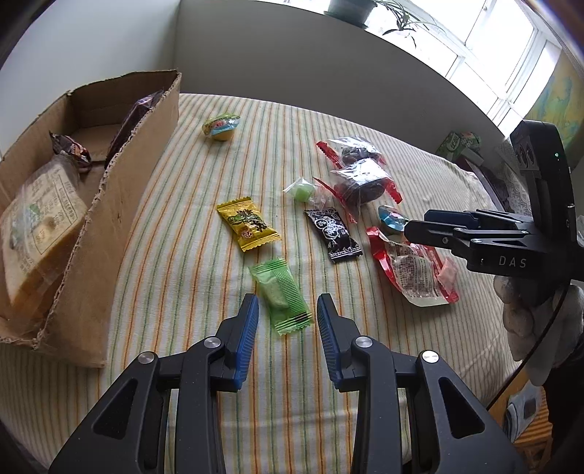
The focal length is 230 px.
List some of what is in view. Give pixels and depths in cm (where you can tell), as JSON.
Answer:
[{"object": "cardboard box", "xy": [120, 190], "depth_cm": 9.6}, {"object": "wrapped sandwich", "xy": [37, 226]}, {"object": "green candy packet", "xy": [283, 294], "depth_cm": 13.1}, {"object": "yellow packet", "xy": [247, 222], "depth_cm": 14.8}, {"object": "black packet", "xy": [334, 233], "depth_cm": 16.4}]

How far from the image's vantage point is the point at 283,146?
22.3cm

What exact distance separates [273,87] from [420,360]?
0.761 metres

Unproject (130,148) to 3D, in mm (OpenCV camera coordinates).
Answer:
(-88, -53, 95)

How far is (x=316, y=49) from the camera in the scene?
0.485 meters

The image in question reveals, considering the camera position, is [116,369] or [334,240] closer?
[116,369]

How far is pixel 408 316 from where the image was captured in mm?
150

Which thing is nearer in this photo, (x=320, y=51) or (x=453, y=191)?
(x=453, y=191)

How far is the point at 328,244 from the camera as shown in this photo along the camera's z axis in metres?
0.165

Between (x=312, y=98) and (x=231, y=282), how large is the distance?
72.1cm

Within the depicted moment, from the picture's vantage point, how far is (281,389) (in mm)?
104

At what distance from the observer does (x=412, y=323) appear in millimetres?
147

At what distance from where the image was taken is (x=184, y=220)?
0.476 feet

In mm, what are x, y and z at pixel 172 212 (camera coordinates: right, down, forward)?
(-83, -22, 146)

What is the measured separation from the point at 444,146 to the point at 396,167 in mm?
805

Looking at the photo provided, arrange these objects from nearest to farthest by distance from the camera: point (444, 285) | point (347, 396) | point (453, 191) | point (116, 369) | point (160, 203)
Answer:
point (116, 369) → point (347, 396) → point (160, 203) → point (444, 285) → point (453, 191)

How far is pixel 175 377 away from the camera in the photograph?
0.205 feet

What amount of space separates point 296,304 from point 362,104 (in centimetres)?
77.9
